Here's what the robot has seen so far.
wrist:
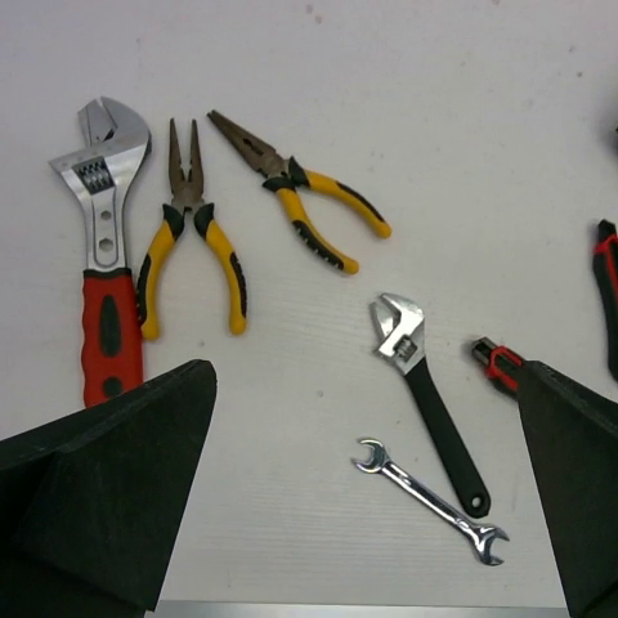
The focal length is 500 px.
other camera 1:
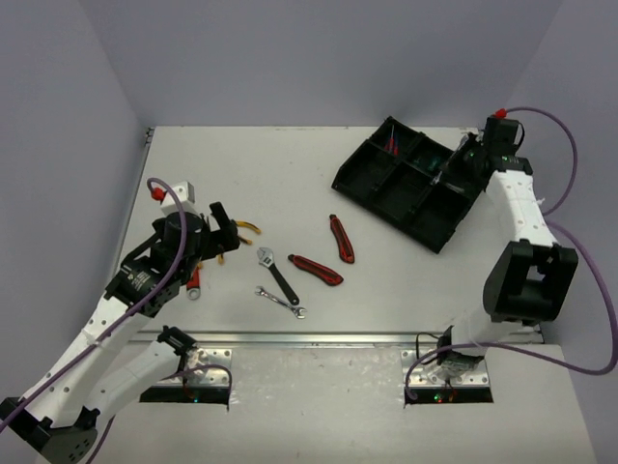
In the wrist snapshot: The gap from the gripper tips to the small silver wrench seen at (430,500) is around 27 centimetres.
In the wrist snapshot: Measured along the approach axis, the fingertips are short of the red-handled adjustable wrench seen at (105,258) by 16 centimetres.
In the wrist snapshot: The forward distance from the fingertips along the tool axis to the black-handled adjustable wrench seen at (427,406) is 11 centimetres.
